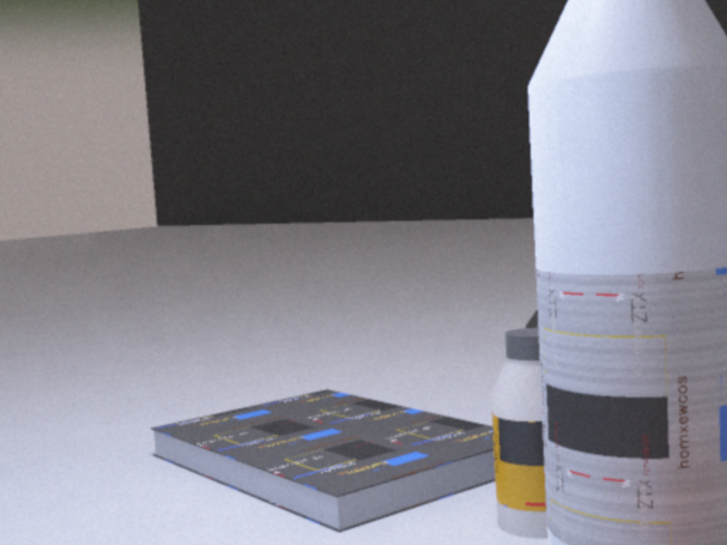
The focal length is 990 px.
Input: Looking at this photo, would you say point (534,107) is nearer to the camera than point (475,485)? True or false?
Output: true
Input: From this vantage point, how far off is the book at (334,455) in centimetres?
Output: 63.9
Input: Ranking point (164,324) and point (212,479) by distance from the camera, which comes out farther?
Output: point (164,324)
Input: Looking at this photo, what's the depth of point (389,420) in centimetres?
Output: 72.2
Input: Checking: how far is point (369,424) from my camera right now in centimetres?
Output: 71.4
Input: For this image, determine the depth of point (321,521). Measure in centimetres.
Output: 57.4
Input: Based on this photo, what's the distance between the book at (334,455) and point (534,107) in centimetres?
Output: 30.9
